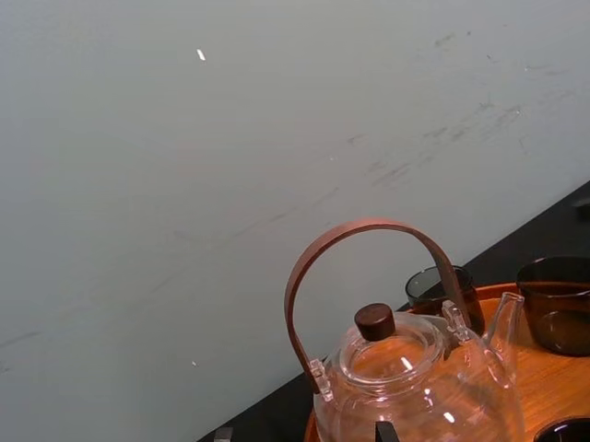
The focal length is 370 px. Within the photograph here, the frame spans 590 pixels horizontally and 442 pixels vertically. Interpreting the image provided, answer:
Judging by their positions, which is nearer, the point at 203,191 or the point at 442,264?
the point at 442,264

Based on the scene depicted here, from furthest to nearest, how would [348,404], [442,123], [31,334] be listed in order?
[442,123] → [31,334] → [348,404]

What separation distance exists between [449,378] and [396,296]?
10.89 inches

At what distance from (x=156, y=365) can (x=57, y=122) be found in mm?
274

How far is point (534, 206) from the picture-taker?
21.46 inches

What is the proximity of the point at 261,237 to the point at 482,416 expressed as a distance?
276 mm

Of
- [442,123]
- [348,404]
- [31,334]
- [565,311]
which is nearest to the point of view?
[348,404]

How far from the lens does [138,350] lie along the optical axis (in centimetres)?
40.2

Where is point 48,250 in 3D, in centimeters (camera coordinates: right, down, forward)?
(-24.7, 3.0, 35.9)

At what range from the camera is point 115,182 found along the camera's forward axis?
36.5 cm

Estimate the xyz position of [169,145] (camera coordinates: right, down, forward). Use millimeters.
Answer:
(-132, -77, 374)

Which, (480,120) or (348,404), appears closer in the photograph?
(348,404)

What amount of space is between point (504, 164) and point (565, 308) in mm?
276

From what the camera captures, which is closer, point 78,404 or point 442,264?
point 442,264

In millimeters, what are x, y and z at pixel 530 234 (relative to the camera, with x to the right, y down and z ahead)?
(326, 19, 509)

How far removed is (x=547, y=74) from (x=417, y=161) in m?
0.241

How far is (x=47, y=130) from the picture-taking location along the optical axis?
1.119ft

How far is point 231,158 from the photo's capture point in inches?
15.55

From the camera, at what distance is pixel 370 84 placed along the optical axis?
42.7 cm

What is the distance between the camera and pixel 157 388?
41.7 cm

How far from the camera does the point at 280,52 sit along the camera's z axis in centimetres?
38.9

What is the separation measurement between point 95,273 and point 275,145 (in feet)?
0.763

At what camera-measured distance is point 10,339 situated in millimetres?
365
